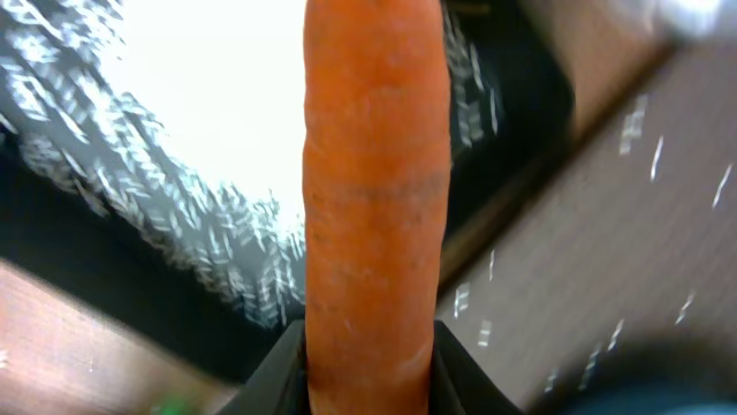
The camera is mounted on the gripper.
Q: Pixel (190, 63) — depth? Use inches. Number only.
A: 6
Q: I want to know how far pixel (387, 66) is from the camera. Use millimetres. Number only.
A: 65
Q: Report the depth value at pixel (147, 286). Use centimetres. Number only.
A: 16
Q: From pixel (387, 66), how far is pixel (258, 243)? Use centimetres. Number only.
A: 13
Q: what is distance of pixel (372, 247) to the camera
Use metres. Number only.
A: 0.07
